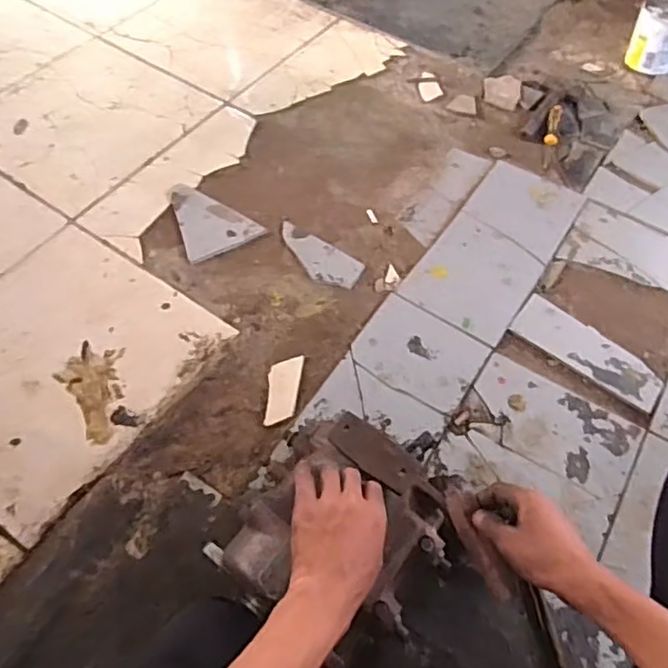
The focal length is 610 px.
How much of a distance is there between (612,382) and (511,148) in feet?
1.729

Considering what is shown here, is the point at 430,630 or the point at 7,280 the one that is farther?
the point at 7,280

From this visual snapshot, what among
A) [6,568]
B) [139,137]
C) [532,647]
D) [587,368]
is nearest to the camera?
[532,647]

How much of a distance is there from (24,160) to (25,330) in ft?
1.290

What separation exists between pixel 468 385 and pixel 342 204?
0.429 metres

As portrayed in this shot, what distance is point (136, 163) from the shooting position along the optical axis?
3.909 feet

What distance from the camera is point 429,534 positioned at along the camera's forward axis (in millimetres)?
678

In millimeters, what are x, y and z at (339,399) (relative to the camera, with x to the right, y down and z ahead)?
(10, 95, 907)

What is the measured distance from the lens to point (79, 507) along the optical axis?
33.44 inches

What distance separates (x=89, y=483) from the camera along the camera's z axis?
34.39 inches

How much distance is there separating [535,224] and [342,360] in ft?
1.458

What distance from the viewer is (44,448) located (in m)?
0.903

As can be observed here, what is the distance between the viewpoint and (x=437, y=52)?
4.362ft

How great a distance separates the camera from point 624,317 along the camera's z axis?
3.156 feet

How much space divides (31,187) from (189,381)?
0.523 m

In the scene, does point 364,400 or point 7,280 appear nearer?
point 364,400

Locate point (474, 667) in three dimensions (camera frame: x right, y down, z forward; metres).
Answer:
(0.169, 0.395, 0.736)

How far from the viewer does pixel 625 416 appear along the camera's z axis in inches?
34.15

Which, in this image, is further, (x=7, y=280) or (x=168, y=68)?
(x=168, y=68)

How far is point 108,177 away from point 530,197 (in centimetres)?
79.2

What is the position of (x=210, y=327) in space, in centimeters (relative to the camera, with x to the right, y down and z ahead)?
(-19.4, -1.2, 99.5)

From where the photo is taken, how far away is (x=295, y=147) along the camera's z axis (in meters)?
1.202

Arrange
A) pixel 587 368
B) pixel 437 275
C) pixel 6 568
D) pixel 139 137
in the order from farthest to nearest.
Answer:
pixel 139 137 > pixel 437 275 > pixel 587 368 > pixel 6 568
